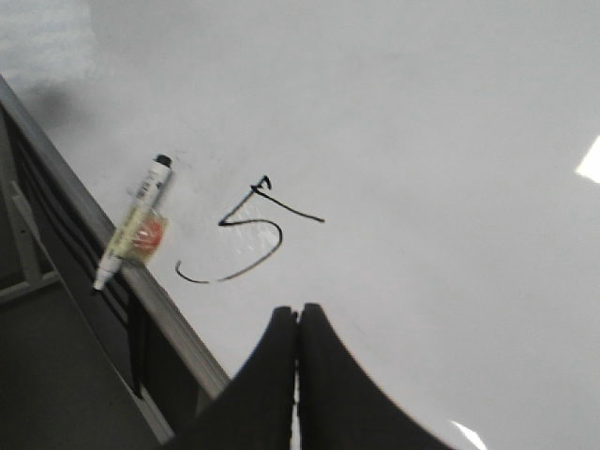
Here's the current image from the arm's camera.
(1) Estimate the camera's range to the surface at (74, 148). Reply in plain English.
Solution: The surface at (74, 148) sits 18.1 inches from the camera.
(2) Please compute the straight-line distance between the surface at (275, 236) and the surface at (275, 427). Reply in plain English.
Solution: The surface at (275, 236) and the surface at (275, 427) are 11.0 inches apart.
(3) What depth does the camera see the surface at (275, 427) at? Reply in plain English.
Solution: Seen from the camera, the surface at (275, 427) lies at a depth of 2.6 inches.
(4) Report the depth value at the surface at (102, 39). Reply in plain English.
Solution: The picture puts the surface at (102, 39) at a depth of 19.4 inches.
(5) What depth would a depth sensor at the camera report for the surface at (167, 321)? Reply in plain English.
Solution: Along the camera's viewing axis, the surface at (167, 321) is 14.0 inches out.
